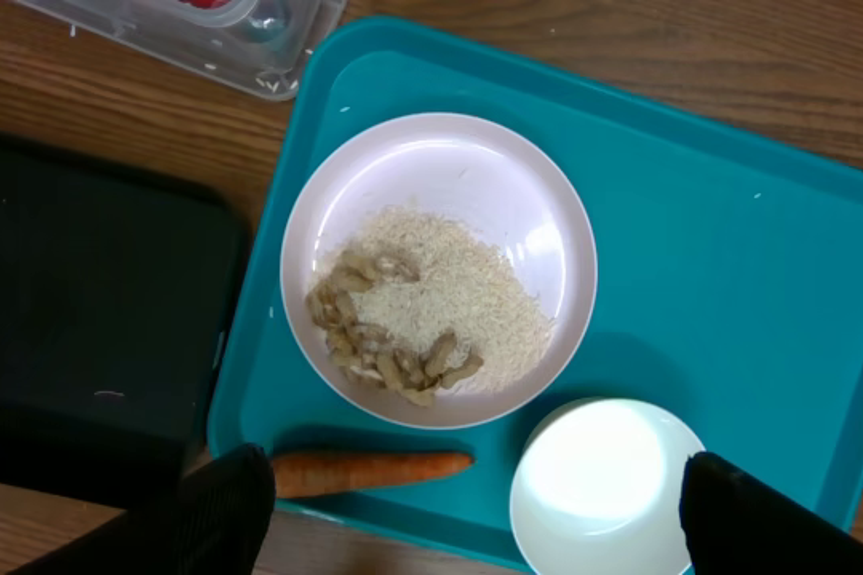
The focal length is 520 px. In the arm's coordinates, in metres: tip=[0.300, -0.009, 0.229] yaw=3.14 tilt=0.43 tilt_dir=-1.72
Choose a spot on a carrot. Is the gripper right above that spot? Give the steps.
Carrot: pixel (312, 473)
Where the gripper would land: (453, 332)
Offset right in the picture: about -0.082 m
Offset up in the picture: about -0.081 m
Picture right, in the arm's axes = (cos(yaw), sin(yaw)) = (cos(3.14), sin(3.14)) = (-1.000, 0.002)
Picture up, in the arm's axes = (-sin(yaw), cos(yaw)) = (-0.002, -1.000)
Move = offset right * picture right + offset up * picture up = -0.082 * (-1.000, 0.002) + (-0.081) * (-0.002, -1.000) = (0.082, 0.081) m
New position = tip + move = (0.300, -0.009) + (0.082, 0.081) = (0.382, 0.072) m
Length of the move = sqrt(0.082^2 + 0.081^2) = 0.115 m
Lined up (within 0.02 m)? 0.115 >= 0.02, so no
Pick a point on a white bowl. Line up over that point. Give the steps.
White bowl: pixel (448, 165)
Where the gripper would land: (453, 332)
Offset right in the picture: about -0.004 m
Offset up in the picture: about 0.101 m
Picture right, in the arm's axes = (cos(yaw), sin(yaw)) = (cos(3.14), sin(3.14)) = (-1.000, 0.002)
Picture up, in the arm's axes = (-sin(yaw), cos(yaw)) = (-0.002, -1.000)
Move = offset right * picture right + offset up * picture up = -0.004 * (-1.000, 0.002) + 0.101 * (-0.002, -1.000) = (0.004, -0.101) m
New position = tip + move = (0.300, -0.009) + (0.004, -0.101) = (0.304, -0.110) m
Length of the move = sqrt(0.004^2 + (-0.101)^2) = 0.101 m
Already lined up (within 0.02 m)? 0.101 >= 0.02, so no
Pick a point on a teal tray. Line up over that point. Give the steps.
Teal tray: pixel (767, 246)
Where the gripper would land: (453, 332)
Offset right in the picture: about 0.204 m
Offset up in the picture: about 0.054 m
Picture right, in the arm's axes = (cos(yaw), sin(yaw)) = (cos(3.14), sin(3.14)) = (-1.000, 0.002)
Picture up, in the arm's axes = (-sin(yaw), cos(yaw)) = (-0.002, -1.000)
Move = offset right * picture right + offset up * picture up = 0.204 * (-1.000, 0.002) + 0.054 * (-0.002, -1.000) = (-0.204, -0.054) m
New position = tip + move = (0.300, -0.009) + (-0.204, -0.054) = (0.096, -0.063) m
Length of the move = sqrt((-0.204)^2 + (-0.054)^2) = 0.211 m
Already lined up (within 0.02 m)? 0.211 >= 0.02, so no
